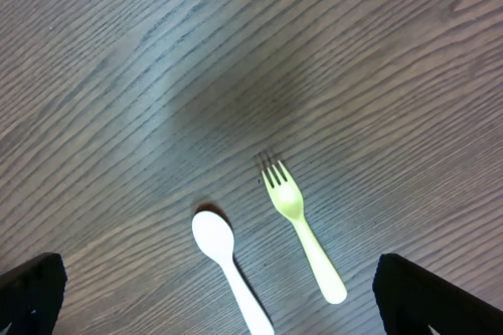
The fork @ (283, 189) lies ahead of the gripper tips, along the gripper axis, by 6.7 in.
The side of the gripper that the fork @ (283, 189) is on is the right.
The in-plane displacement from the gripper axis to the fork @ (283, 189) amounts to 2.3 in right and 2.9 in down.
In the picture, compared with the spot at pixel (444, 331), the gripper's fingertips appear higher.
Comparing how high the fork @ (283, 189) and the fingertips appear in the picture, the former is higher.
